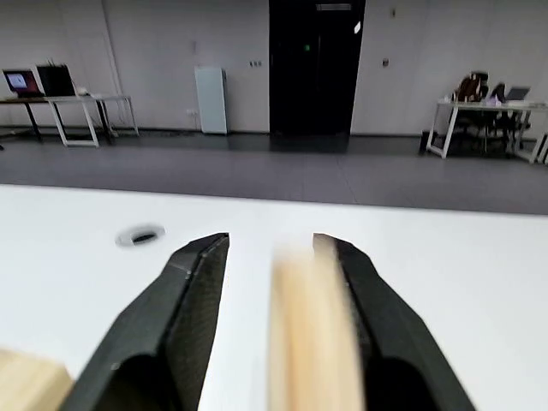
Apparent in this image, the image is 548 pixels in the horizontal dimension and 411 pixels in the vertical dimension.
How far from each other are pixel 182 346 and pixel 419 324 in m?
0.05

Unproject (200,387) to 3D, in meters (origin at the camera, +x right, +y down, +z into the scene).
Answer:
(-0.019, 0.045, 0.070)

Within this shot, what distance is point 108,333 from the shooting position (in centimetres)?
5.5

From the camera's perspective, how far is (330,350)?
0.07 meters

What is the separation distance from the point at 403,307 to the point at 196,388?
2.19 inches

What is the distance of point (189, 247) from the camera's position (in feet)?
0.26

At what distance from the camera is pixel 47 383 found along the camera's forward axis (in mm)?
139

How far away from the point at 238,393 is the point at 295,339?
4.56 inches

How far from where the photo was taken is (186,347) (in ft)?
0.20

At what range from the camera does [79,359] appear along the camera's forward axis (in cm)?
17.8

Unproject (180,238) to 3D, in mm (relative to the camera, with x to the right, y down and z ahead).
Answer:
(-117, 22, 328)

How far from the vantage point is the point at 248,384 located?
0.17 meters

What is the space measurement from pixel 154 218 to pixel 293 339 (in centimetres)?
35.3

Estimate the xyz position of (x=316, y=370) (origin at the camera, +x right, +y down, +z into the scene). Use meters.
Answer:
(0.011, 0.038, 0.066)

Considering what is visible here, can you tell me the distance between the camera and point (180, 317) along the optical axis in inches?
2.29

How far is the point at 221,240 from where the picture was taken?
0.09m

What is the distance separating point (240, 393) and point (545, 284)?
0.31m
